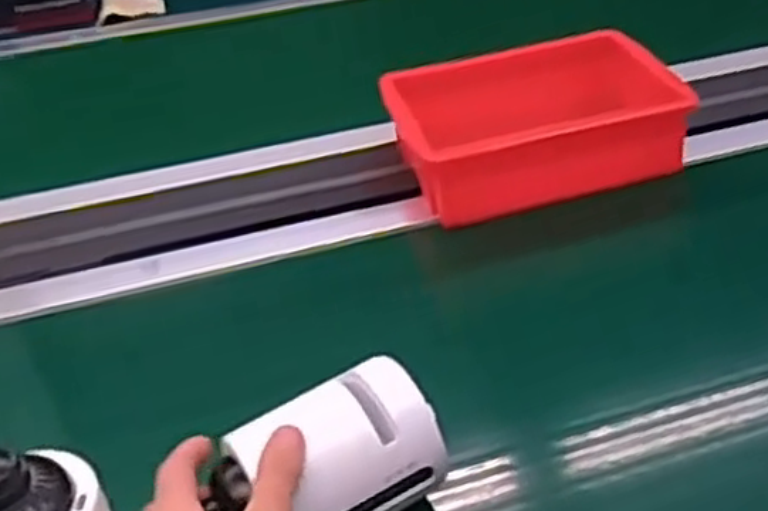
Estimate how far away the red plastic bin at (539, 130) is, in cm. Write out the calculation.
Edges: (403, 154), (697, 95)
Real size: about 26.6 cm
Size in pixels = sqrt((697 - 403)^2 + (154 - 95)^2) = 300 px
Focal length: about 930 px
Depth = focal length * real size / size in pixels = 930 * 26.6 / 300 = 82.5 cm
